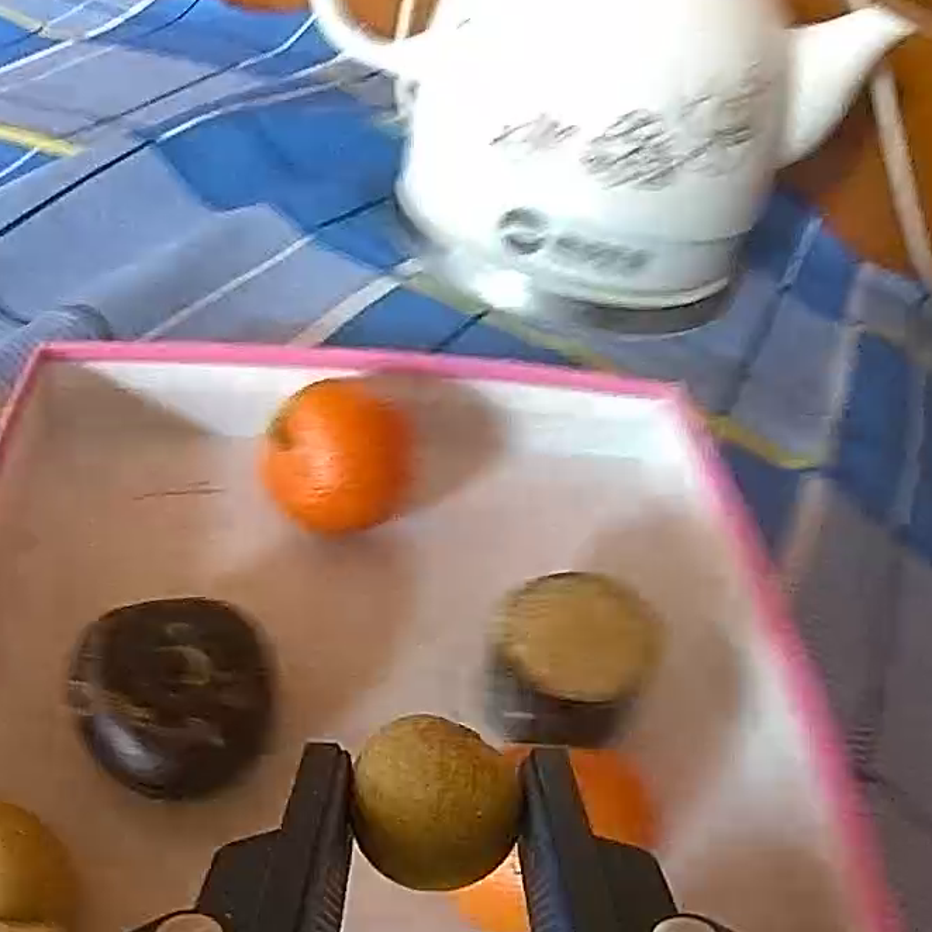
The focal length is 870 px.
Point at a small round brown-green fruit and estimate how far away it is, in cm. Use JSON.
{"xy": [437, 801], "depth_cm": 10.1}
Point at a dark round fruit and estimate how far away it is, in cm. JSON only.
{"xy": [172, 696], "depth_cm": 15.8}
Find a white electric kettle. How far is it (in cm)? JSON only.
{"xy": [620, 83], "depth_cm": 25.2}
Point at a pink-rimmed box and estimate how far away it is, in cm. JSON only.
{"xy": [775, 604], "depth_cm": 19.9}
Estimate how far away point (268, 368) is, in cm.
22.7
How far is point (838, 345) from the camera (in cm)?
35.7
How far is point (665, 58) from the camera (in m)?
0.246
